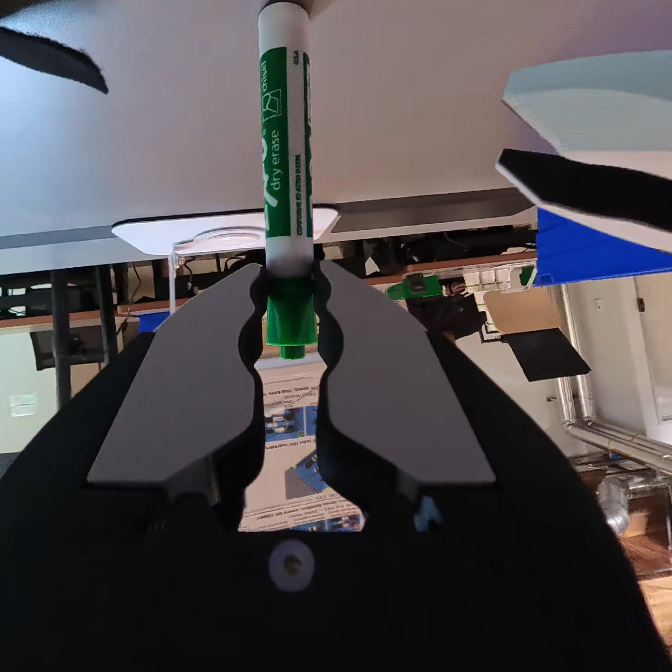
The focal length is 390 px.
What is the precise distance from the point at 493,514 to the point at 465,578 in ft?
0.046

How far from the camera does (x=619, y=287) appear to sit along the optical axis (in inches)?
185.50

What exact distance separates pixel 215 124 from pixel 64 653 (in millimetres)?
211

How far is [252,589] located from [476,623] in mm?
26

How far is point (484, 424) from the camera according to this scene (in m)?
0.079

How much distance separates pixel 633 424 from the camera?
16.125 ft

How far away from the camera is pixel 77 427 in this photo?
69 millimetres

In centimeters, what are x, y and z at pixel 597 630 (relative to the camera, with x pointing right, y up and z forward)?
(3.1, -3.5, 5.6)

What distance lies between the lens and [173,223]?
0.348 meters

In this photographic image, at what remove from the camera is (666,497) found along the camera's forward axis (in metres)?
4.317

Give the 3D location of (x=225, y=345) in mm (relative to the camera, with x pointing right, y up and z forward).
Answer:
(-27, -1, 89)

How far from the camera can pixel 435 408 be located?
0.265 feet

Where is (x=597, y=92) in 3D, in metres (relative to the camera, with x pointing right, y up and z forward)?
(0.051, 0.049, 0.079)

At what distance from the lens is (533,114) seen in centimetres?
8.9

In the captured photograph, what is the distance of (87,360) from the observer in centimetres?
169.6
